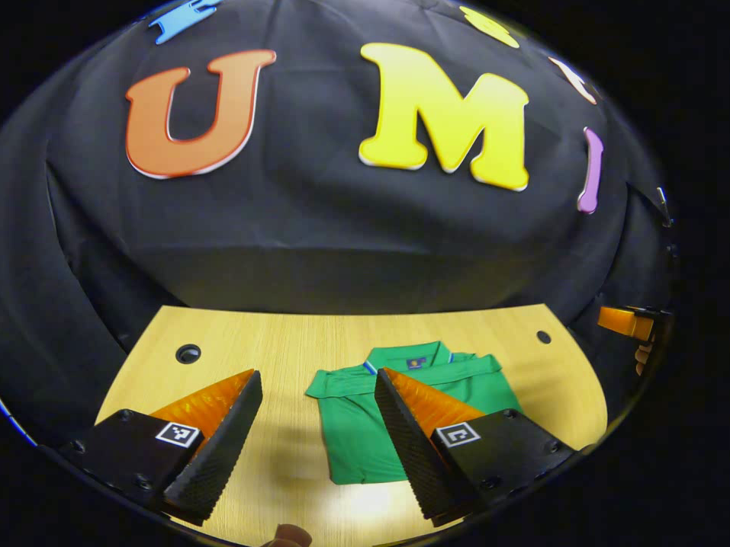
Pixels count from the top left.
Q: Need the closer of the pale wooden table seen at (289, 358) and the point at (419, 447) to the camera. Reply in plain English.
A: Closer: the point at (419, 447)
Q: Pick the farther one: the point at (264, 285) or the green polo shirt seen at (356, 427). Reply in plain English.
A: The point at (264, 285).
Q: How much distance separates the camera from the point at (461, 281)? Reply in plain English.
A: I'd say 17.8 inches.
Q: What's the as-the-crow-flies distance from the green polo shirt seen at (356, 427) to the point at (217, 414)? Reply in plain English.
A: 10.8 inches or so.
